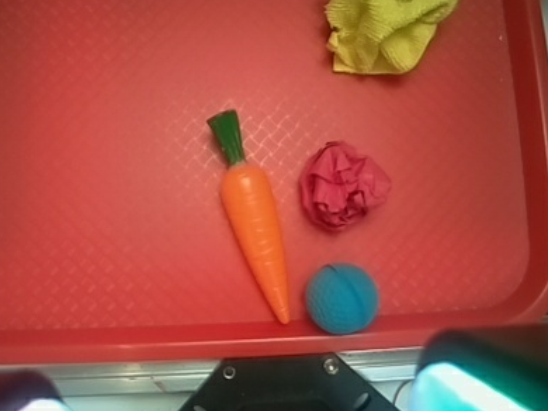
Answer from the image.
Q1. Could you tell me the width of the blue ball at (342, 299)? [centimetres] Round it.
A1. Close to 4 centimetres.

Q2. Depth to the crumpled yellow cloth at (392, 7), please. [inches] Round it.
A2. Maybe 10 inches.

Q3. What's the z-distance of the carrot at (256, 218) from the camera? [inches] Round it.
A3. Maybe 10 inches.

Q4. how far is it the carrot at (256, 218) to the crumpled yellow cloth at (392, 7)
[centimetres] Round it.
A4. They're about 14 centimetres apart.

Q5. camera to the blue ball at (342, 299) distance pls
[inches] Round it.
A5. Depth: 10 inches.

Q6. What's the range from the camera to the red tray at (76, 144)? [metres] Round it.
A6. Close to 0.28 metres.

